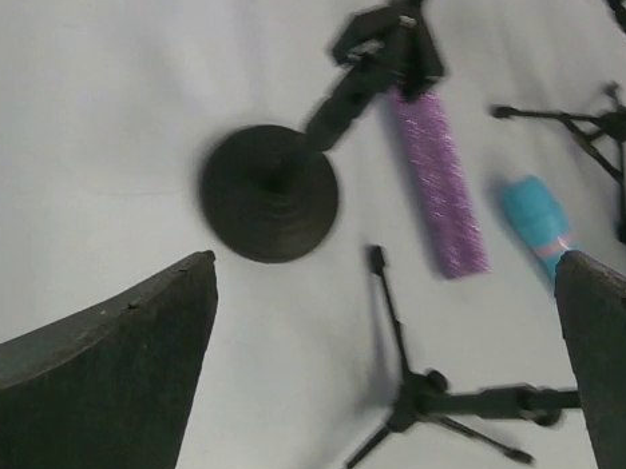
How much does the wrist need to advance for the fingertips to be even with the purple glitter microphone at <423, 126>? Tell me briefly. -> It's 0.278 m.
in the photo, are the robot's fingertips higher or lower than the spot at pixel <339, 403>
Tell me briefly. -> The robot's fingertips are higher in the photo.
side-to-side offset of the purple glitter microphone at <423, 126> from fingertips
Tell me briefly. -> It's 0.030 m right.
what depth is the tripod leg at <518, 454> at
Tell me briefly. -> It's about 0.464 m away.
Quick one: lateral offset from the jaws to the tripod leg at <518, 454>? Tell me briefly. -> Roughly 0.105 m right.
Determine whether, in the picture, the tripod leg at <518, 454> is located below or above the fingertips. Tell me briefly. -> The tripod leg at <518, 454> appears below the fingertips in the picture.
